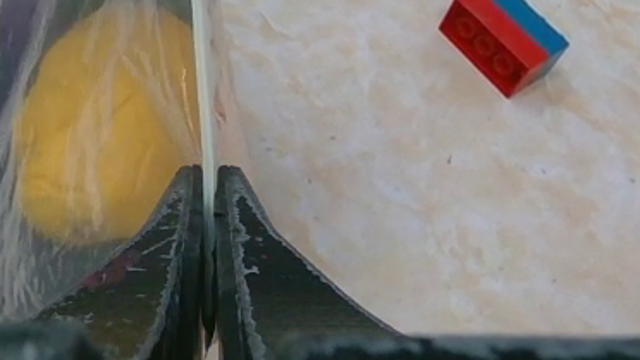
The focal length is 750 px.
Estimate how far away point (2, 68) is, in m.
0.287
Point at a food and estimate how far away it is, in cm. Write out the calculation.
Position in the image: (105, 119)
Edge pixels: (107, 4), (107, 240)
Span in pixels = 240 - 4 = 236 px
Physical span ≈ 7.3 cm
Depth = focal length × physical span / span in pixels = 750 × 7.3 / 236 = 23.2 cm
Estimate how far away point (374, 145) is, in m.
0.425
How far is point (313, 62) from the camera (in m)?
0.453
